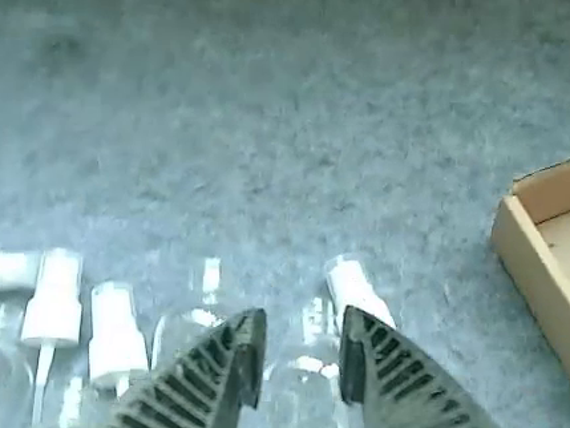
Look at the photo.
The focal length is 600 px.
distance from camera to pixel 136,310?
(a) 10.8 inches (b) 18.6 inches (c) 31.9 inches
a
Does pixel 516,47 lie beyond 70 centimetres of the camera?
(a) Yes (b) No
b
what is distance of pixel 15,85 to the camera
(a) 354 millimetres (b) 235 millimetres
a
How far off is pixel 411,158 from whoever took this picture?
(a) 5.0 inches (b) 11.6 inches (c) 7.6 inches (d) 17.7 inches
b
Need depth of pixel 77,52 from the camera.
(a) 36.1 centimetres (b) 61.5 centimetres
a
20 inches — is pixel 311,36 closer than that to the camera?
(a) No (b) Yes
b
